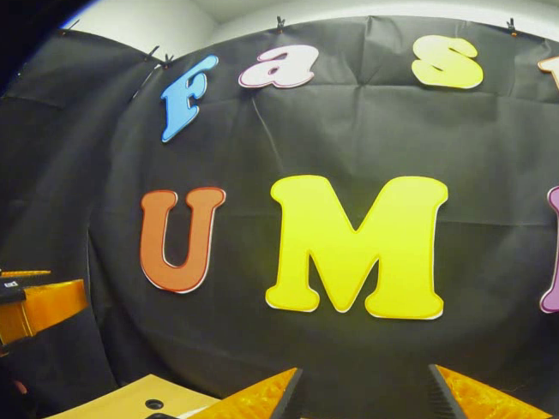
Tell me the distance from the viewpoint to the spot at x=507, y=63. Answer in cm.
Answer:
45.9 centimetres
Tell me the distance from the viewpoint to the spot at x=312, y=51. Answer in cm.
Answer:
67.3 centimetres
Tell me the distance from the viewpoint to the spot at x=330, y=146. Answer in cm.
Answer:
57.4 centimetres
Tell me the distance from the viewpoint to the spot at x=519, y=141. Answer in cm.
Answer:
40.7 centimetres
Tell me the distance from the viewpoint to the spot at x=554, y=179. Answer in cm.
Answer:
35.2 centimetres
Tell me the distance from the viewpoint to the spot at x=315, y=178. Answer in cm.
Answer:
56.4 centimetres
